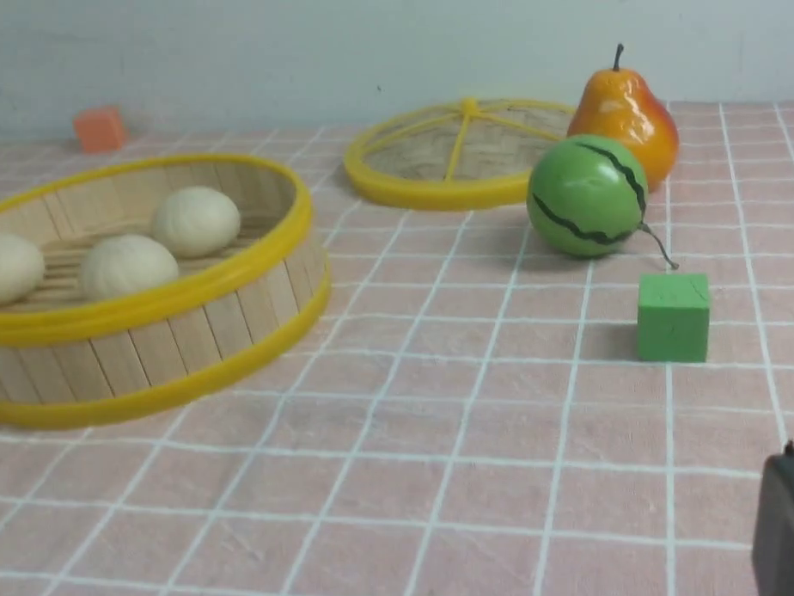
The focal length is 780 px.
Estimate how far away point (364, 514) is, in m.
0.334
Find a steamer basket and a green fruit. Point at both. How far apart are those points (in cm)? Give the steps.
Steamer basket: pixel (58, 362), depth ≈ 38.6 cm
Green fruit: pixel (589, 187), depth ≈ 46.9 cm
Gap across the image ≈ 28.9 cm
Depth gap = 46.9 - 38.6 = 8.3 cm
Distance = sqrt(gap across the image^2 + depth gap^2) = sqrt(28.9^2 + 8.3^2) = 30.1 cm
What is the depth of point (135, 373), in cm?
39.9
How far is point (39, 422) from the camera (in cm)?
40.7
